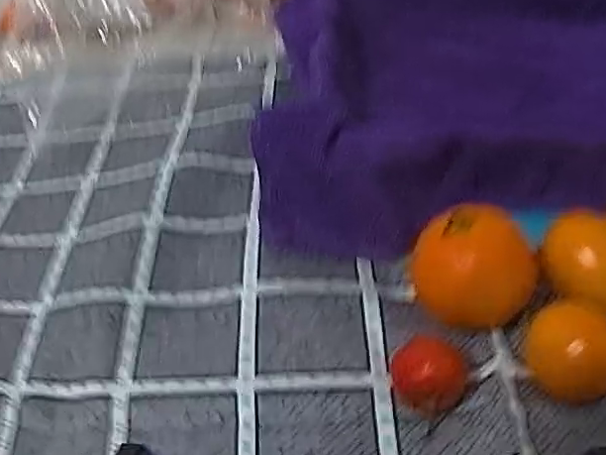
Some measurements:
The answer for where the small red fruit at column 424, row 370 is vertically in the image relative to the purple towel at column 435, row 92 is down.
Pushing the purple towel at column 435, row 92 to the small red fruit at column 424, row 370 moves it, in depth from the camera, closer
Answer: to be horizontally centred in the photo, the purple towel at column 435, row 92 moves left.
